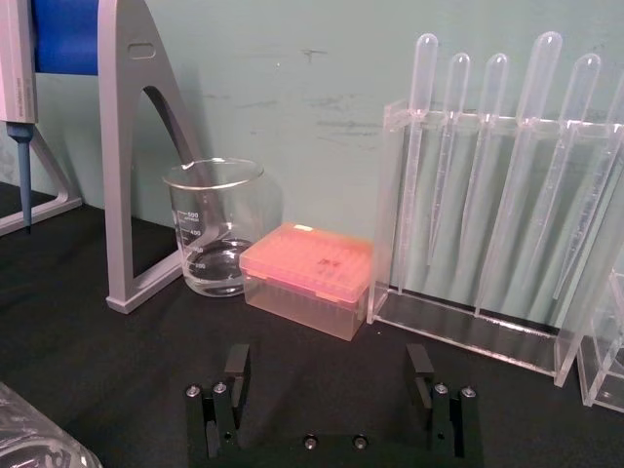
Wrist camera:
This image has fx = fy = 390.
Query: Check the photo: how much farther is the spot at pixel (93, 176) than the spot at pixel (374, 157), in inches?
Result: The extra depth of the spot at pixel (93, 176) over the spot at pixel (374, 157) is 8 inches.
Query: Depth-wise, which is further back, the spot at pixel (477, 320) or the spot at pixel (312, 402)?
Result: Comparing the spot at pixel (312, 402) and the spot at pixel (477, 320), the more distant object is the spot at pixel (477, 320).
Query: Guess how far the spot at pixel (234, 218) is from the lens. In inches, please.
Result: The camera is separated from the spot at pixel (234, 218) by 14 inches.
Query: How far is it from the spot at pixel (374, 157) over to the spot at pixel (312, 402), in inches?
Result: The spot at pixel (374, 157) and the spot at pixel (312, 402) are 8 inches apart.
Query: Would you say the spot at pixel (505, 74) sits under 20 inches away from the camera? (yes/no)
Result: yes
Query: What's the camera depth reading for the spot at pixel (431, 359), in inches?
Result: The distance between the lens and the spot at pixel (431, 359) is 12 inches.
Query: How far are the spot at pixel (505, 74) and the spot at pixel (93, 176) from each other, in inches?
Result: The distance from the spot at pixel (505, 74) to the spot at pixel (93, 176) is 21 inches.
